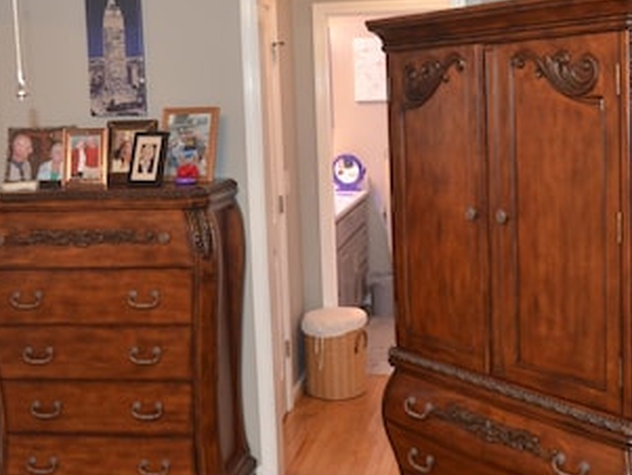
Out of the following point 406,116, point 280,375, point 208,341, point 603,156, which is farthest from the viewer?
point 280,375

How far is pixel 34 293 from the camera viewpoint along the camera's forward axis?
3534 mm

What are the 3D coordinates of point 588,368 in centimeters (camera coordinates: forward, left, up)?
(245, -73, -35)

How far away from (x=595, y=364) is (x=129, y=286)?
1773 mm

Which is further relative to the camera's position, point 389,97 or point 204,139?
point 204,139

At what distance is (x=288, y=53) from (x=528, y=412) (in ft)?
8.71

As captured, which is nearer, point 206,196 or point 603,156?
point 603,156

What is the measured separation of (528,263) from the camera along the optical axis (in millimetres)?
2592

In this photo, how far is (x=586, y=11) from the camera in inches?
88.1

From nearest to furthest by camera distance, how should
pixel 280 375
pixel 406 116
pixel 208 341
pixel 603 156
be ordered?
pixel 603 156 → pixel 406 116 → pixel 208 341 → pixel 280 375

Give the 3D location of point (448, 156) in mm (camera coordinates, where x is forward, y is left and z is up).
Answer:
(2792, -406, 248)

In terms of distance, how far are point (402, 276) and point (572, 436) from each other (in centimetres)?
81

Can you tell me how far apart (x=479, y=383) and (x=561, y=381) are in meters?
0.32

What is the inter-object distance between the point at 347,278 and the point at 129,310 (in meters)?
2.80

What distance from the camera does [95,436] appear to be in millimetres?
3600

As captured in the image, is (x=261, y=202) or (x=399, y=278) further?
(x=261, y=202)

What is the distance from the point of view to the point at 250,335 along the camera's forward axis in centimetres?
385

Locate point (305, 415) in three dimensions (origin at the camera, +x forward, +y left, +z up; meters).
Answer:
(4.75, 0.05, -0.90)

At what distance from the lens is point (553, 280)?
2.52m

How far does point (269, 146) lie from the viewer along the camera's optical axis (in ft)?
13.1

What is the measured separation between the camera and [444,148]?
280 cm

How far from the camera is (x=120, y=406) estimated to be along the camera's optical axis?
11.7 ft

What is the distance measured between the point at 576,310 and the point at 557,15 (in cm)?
79
